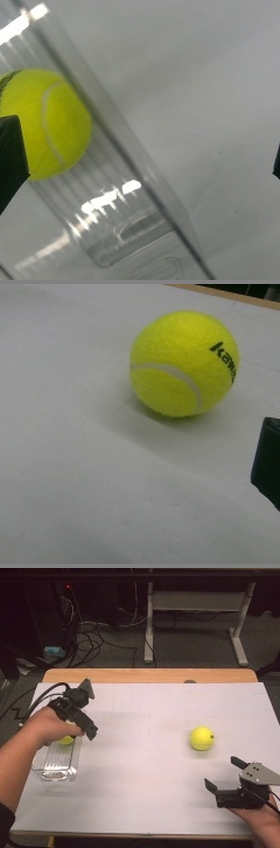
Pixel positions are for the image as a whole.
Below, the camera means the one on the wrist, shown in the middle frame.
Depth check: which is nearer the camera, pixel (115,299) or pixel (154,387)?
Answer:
pixel (154,387)
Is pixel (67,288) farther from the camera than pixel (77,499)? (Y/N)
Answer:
Y
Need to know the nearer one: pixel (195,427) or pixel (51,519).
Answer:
pixel (51,519)
